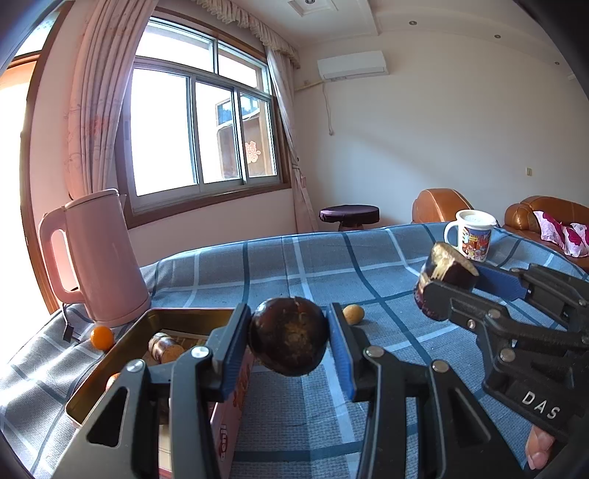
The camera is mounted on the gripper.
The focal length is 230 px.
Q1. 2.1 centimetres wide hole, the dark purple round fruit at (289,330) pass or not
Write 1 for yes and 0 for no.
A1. 0

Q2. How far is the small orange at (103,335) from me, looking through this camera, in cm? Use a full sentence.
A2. The distance between the lens and the small orange at (103,335) is 22.9 centimetres.

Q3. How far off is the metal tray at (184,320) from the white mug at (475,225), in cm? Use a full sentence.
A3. The distance from the white mug at (475,225) to the metal tray at (184,320) is 52.9 centimetres.

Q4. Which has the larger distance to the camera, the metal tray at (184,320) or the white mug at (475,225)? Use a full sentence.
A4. Ranking the metal tray at (184,320) and the white mug at (475,225) by depth, the farther comes out as the white mug.

